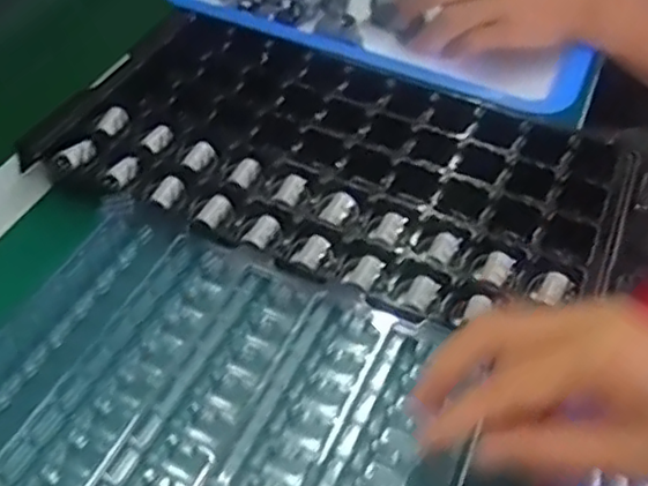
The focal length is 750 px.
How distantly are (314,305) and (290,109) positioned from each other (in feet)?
0.636

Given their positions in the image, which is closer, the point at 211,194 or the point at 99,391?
the point at 99,391

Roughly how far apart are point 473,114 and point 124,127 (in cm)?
23.7

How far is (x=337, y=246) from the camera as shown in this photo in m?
0.431

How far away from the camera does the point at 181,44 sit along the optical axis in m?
0.554

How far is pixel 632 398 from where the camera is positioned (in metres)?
0.281

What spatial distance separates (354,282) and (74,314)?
0.152 m

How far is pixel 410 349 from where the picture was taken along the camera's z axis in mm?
392

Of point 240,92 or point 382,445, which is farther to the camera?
point 240,92

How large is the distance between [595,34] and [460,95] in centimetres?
13.8

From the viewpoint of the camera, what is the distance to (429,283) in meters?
0.412

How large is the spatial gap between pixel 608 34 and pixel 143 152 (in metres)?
0.361

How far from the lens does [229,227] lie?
0.443m

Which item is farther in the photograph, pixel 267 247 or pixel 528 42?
pixel 528 42

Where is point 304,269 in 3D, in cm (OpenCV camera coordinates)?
(-1.1, 1.5, 41.0)

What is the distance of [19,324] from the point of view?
0.382 meters

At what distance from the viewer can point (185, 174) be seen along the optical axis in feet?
1.523

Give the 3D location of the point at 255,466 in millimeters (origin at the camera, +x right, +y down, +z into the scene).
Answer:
(-31, 103, 343)

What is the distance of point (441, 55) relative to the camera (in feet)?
1.991

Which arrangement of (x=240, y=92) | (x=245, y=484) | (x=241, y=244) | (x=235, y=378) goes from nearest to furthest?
(x=245, y=484) < (x=235, y=378) < (x=241, y=244) < (x=240, y=92)

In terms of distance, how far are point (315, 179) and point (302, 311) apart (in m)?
0.103

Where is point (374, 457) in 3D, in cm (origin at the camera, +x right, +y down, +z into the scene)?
(2.4, 10.0, 34.7)

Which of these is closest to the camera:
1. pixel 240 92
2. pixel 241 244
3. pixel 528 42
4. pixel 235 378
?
pixel 235 378
